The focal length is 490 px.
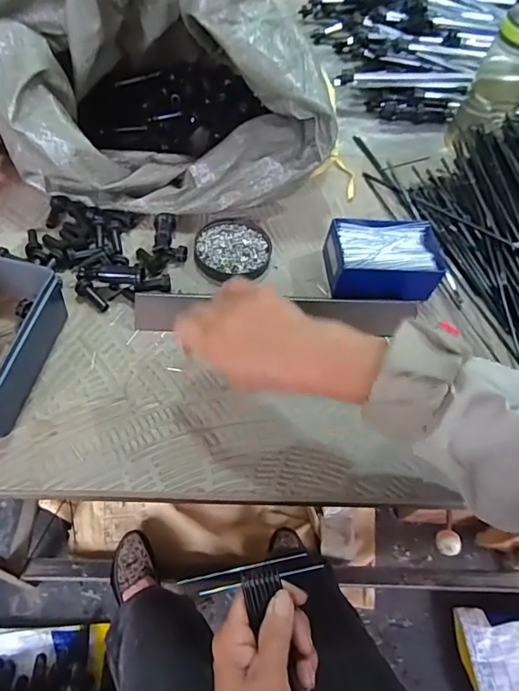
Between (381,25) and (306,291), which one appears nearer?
(306,291)

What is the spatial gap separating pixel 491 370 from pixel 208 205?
13.87 inches

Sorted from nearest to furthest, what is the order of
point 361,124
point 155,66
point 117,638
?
point 117,638 → point 155,66 → point 361,124

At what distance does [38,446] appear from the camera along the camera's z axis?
0.396 meters

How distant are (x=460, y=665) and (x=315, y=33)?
1.268 m

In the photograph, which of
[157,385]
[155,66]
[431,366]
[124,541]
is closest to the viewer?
[431,366]

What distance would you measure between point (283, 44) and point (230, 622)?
20.50 inches

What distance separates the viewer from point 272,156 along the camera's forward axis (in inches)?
21.54

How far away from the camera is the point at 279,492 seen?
404 millimetres

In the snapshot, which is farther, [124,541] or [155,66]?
[124,541]

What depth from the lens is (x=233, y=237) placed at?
0.559 m

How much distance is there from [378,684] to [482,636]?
26.41 inches

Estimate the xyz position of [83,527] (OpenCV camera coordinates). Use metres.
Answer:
(-0.381, 0.392, 1.011)

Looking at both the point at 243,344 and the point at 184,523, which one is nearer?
the point at 243,344

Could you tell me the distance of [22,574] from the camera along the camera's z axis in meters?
0.914

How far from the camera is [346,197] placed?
2.117 feet

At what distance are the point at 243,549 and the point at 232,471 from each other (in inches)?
27.11

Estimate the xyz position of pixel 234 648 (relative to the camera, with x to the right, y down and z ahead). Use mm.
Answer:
(-18, 208, 329)

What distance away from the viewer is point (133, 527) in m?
1.018

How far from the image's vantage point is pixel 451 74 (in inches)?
29.82

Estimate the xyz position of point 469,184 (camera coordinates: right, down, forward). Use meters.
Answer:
(0.254, -0.197, 0.632)

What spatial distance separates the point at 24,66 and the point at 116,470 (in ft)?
1.309

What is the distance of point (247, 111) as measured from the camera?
0.672m
